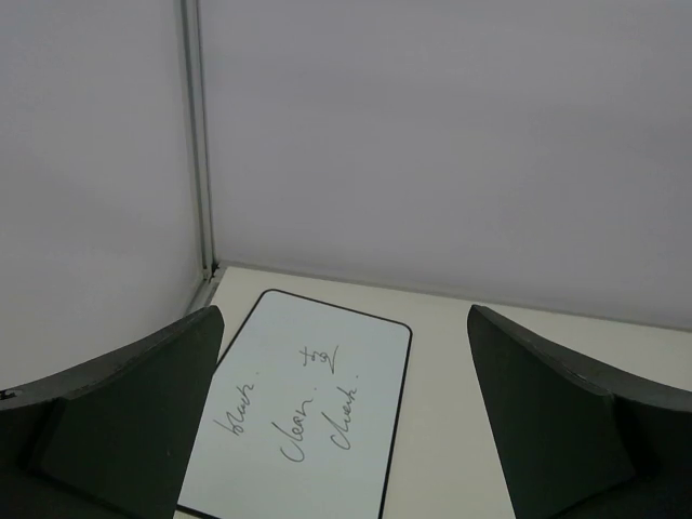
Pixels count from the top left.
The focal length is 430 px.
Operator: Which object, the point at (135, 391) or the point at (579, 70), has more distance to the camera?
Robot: the point at (579, 70)
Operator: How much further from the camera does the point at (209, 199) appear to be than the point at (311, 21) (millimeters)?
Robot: ~189 mm
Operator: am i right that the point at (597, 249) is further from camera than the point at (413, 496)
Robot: yes
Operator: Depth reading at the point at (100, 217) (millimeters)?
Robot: ~510 mm
